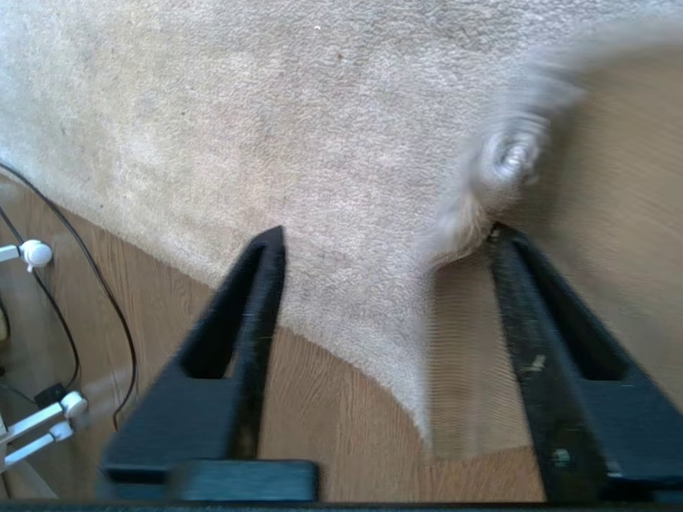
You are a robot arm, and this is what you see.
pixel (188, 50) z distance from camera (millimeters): 466
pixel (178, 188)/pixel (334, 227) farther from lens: pixel (178, 188)
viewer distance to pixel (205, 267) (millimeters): 573
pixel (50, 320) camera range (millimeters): 998
